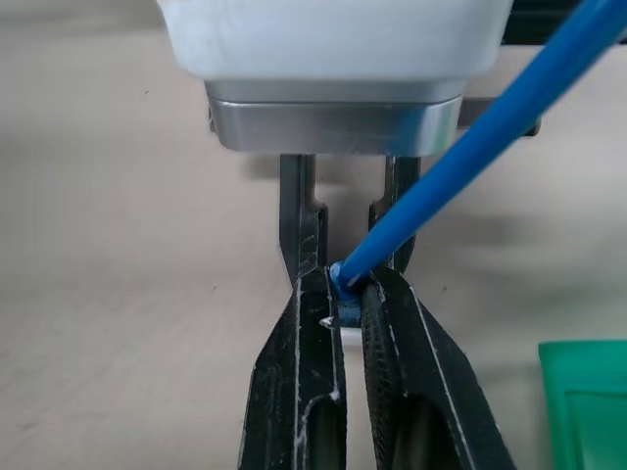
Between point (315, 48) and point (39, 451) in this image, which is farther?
point (39, 451)

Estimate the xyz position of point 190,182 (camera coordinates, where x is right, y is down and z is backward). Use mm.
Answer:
(-50, -22, -165)

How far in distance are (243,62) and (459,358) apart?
2.45 inches

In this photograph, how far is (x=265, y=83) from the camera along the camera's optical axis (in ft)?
0.226

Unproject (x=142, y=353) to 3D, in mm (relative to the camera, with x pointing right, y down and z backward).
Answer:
(-62, 45, -144)

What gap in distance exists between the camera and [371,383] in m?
0.073

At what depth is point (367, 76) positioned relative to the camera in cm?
6.5

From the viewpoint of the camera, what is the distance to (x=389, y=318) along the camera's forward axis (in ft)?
0.228

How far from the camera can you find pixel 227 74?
68 millimetres

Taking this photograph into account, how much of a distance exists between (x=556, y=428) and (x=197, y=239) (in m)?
0.141

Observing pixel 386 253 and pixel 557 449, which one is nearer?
pixel 386 253

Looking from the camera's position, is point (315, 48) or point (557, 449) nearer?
point (315, 48)

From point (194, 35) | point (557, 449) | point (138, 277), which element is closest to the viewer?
point (194, 35)

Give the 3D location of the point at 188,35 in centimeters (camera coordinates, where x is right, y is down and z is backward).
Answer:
(-1.9, -3.2, -6.2)

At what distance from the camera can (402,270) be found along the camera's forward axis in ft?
0.431

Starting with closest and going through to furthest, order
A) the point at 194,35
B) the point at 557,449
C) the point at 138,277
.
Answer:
the point at 194,35, the point at 557,449, the point at 138,277

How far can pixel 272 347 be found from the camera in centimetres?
6.7

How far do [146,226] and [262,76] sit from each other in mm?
112

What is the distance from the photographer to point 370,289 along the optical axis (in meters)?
0.080

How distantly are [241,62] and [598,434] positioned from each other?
0.140 m

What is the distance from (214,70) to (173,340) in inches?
4.33

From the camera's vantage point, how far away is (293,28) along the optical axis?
0.198ft

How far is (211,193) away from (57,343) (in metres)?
0.082
